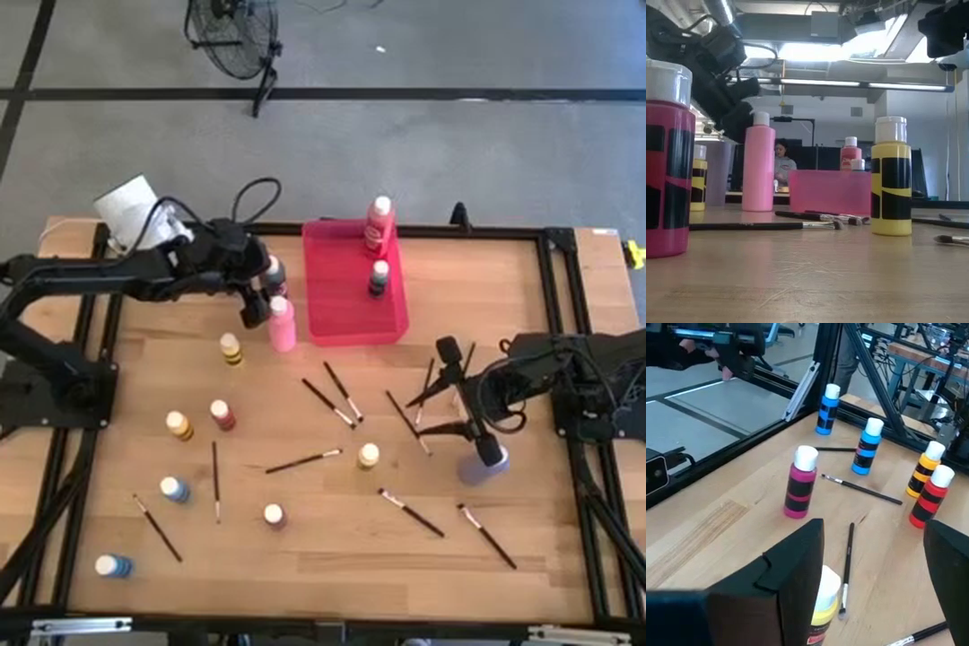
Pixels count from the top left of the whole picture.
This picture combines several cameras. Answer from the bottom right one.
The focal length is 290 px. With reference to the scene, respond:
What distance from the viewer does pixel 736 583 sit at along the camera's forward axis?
0.06 meters

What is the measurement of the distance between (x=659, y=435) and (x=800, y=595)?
217.8 centimetres

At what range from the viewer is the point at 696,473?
442mm

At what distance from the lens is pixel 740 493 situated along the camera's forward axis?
432 millimetres

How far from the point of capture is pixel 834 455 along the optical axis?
556mm

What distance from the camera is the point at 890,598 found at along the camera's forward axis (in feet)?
1.07

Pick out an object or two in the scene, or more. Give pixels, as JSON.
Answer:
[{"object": "yellow bottle", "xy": [824, 598]}]

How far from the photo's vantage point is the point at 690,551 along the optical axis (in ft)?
1.12

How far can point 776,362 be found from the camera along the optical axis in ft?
11.34

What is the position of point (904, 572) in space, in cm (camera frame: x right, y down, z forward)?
(12.4, 11.2, 35.9)

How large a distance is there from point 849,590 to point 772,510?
0.15m

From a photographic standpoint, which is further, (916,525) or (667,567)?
(916,525)

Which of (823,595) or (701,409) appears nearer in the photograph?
(823,595)

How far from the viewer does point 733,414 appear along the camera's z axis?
2.41 meters

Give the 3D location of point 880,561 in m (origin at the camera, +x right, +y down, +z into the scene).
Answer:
(0.095, 0.099, 0.367)

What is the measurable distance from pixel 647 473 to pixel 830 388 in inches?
13.69

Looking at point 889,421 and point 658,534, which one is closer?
point 658,534

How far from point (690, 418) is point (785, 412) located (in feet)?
5.96
